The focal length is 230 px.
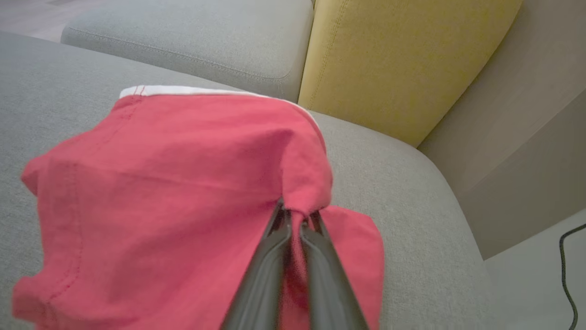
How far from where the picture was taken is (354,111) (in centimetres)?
53.6

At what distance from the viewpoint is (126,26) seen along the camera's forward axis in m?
0.45

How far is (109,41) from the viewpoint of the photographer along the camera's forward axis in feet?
1.45

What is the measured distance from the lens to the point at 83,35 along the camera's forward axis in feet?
1.42

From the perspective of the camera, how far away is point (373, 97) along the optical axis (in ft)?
1.65

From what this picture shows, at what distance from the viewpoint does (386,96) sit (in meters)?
0.50

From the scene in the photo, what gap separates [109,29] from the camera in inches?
17.49

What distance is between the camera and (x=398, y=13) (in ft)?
1.28
